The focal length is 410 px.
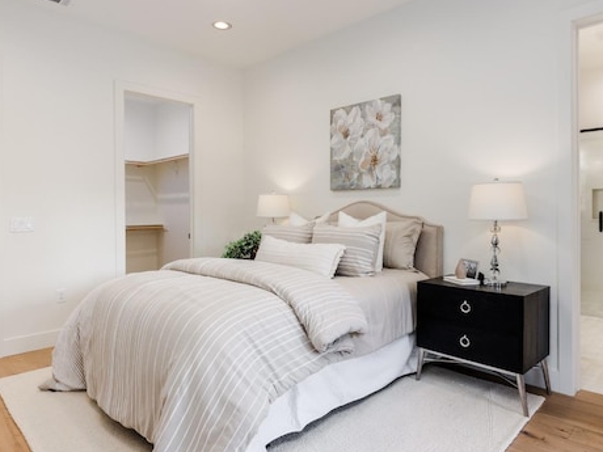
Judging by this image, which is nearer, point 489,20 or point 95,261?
point 489,20

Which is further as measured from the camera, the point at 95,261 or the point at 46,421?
the point at 95,261

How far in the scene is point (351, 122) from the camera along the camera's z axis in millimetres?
3785

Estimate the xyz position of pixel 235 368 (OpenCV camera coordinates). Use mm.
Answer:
(-256, 562, 1655)

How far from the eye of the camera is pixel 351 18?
367 cm

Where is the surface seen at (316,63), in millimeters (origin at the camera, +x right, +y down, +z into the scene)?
(162, -1639, 4160)

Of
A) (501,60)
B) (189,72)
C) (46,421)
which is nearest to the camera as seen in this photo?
(46,421)

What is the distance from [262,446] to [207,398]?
17.0 inches

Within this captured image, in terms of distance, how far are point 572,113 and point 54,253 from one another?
13.5 ft

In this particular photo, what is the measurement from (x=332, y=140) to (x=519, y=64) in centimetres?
176

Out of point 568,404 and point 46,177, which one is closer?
point 568,404

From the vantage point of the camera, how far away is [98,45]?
394cm

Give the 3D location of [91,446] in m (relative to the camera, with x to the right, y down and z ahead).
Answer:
(-1.01, 1.06, 2.08)

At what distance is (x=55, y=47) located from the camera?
3.71 metres

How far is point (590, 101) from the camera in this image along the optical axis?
449 centimetres

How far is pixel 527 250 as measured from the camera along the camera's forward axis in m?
2.69

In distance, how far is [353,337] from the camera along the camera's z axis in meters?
2.19

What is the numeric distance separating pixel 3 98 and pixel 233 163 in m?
2.22

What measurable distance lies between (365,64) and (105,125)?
2.47m

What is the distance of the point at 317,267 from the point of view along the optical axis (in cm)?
278

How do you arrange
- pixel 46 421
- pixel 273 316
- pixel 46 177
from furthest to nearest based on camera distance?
pixel 46 177 → pixel 46 421 → pixel 273 316

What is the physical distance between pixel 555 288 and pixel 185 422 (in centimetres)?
229

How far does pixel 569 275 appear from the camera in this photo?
2486 millimetres
